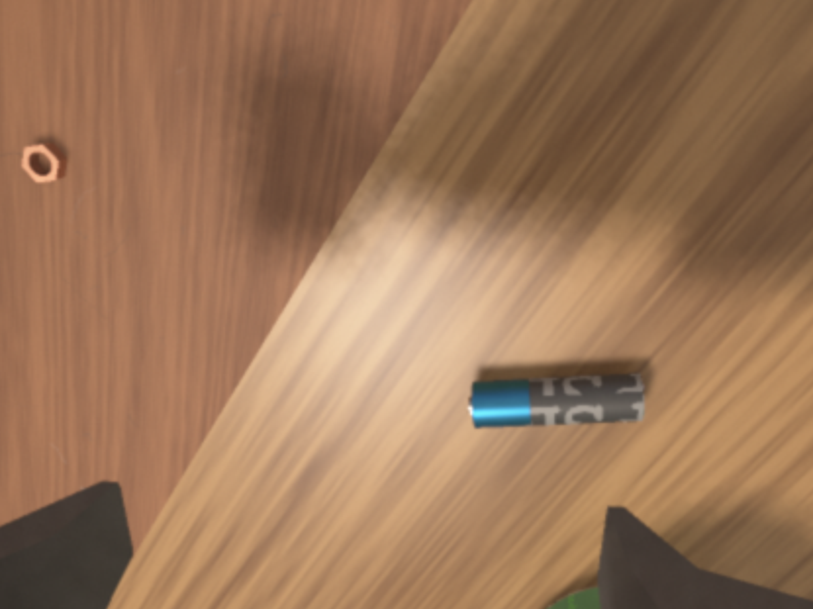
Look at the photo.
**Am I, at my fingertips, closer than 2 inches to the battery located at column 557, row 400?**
no

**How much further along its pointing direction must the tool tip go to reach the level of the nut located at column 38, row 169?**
0.098 metres more.

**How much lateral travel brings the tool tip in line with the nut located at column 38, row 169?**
It comes to 0.105 metres left.

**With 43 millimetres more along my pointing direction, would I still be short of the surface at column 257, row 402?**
yes

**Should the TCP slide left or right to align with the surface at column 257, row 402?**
Left, I think.

